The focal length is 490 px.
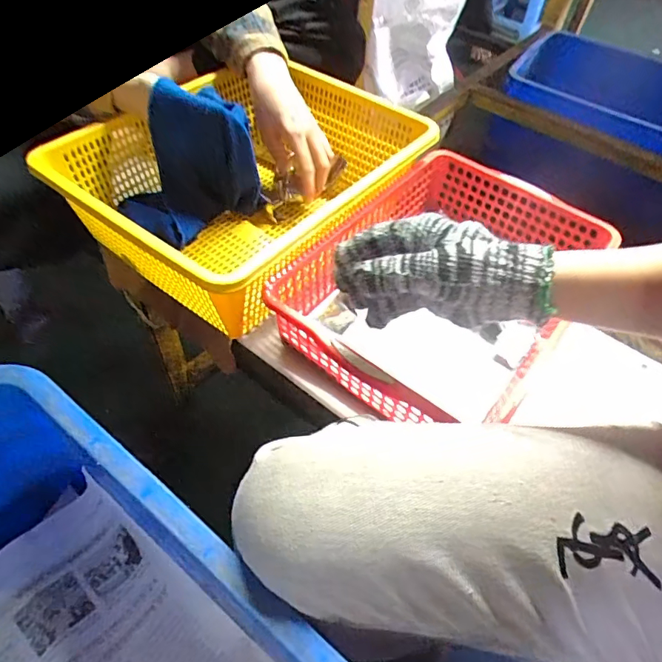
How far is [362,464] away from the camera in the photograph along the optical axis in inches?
11.29

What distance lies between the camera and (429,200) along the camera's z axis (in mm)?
678

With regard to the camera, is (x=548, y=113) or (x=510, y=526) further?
(x=548, y=113)

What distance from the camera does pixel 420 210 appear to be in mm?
682

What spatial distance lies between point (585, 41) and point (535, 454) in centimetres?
197.4

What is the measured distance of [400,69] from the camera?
116.3 centimetres

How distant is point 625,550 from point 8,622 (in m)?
0.441

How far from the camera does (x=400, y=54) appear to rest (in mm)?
1137

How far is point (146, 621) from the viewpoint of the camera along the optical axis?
1.254 feet

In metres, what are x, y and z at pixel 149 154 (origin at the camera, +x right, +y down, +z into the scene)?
(-0.228, -0.222, 0.618)

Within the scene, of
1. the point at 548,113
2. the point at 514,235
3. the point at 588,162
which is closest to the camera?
the point at 514,235

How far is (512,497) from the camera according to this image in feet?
0.959

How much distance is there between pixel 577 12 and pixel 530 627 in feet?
6.588

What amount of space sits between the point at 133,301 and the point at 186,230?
140 mm

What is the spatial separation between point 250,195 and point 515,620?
523mm

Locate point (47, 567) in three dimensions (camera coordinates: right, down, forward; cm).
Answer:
(-23.2, 19.3, 40.1)

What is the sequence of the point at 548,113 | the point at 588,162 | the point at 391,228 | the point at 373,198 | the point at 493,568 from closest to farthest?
1. the point at 493,568
2. the point at 391,228
3. the point at 373,198
4. the point at 548,113
5. the point at 588,162

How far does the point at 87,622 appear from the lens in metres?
0.382

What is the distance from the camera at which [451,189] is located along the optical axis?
683 mm

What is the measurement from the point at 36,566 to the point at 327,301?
0.373 m

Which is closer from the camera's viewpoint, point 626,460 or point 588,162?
point 626,460

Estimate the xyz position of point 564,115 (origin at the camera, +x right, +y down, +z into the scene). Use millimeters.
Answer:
(557, -515, 1171)

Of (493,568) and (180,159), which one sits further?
(180,159)
